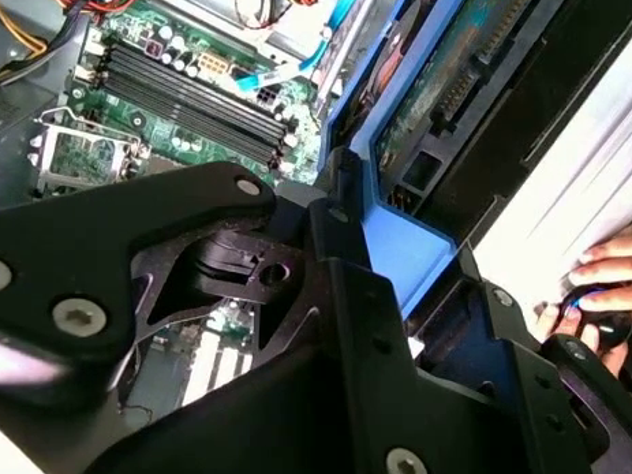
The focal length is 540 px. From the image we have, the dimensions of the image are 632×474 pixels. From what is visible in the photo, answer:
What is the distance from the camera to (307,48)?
385 mm

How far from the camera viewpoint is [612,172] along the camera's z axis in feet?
1.422

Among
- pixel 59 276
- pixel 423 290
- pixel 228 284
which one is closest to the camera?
pixel 59 276

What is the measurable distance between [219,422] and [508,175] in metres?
0.094

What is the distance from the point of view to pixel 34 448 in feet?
0.211

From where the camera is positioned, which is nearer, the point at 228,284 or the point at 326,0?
the point at 228,284

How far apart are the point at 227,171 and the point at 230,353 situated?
405 mm

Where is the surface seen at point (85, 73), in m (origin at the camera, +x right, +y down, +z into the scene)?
(-0.154, -0.109, 0.374)

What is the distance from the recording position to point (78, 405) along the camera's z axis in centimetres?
6.9

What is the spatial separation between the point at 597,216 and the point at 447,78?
389 millimetres

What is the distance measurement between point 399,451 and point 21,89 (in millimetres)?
415

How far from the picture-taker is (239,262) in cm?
10.7

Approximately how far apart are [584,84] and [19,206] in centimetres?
11.3

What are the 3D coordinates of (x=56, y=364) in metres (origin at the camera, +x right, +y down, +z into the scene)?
(-0.030, 0.015, 0.064)

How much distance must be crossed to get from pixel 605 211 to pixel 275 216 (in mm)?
427

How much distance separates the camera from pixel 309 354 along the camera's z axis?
8.5 centimetres

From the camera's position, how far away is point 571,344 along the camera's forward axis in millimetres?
119

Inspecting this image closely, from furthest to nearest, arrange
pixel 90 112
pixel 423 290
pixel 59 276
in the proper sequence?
pixel 90 112 → pixel 423 290 → pixel 59 276

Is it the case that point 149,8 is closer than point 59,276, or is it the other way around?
point 59,276

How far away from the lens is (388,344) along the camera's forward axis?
0.083 meters

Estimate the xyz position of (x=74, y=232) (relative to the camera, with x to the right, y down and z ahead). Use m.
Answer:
(-0.035, -0.001, 0.080)

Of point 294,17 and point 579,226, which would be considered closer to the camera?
point 294,17

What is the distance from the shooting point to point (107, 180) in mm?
425
